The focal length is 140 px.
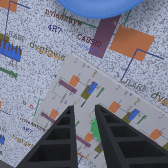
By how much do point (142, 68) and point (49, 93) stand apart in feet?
0.46

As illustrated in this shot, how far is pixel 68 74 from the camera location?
0.21 metres

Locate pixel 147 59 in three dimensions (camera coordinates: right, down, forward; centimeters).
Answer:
(8.4, -3.3, 20.2)

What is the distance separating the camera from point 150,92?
21.4cm

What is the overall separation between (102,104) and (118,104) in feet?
0.07

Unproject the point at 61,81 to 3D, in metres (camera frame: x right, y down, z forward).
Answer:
(-0.033, -0.004, 0.211)

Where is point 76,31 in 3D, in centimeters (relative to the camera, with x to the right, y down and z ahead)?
(-1.1, -7.6, 20.8)

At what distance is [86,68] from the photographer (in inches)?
7.80

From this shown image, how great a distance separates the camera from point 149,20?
0.617 ft

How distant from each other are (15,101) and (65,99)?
11.4 centimetres

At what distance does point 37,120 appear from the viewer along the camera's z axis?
242 millimetres

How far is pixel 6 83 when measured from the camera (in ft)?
0.85

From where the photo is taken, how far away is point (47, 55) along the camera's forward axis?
0.23m

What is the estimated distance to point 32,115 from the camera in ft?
0.88

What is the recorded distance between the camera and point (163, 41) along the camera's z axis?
192 mm
